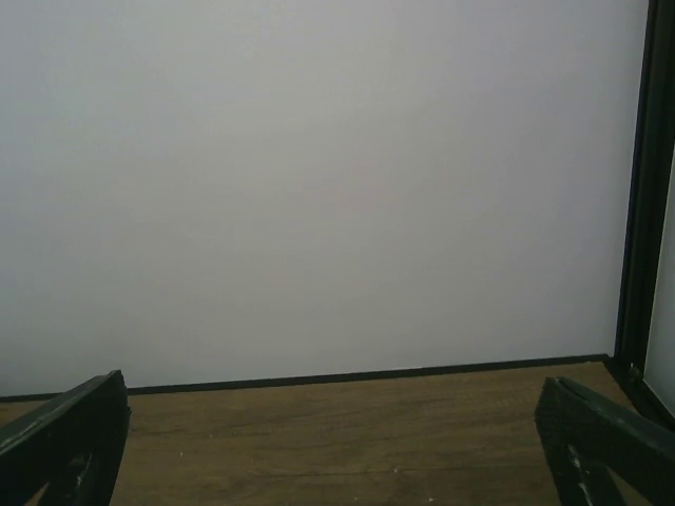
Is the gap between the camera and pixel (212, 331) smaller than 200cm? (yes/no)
yes
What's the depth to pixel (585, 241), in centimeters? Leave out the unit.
56.6
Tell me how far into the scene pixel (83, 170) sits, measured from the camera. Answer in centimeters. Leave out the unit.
61.2
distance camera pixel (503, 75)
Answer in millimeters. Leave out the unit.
498
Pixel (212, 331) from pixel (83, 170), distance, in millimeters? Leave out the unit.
321
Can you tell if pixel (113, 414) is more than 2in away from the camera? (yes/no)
yes
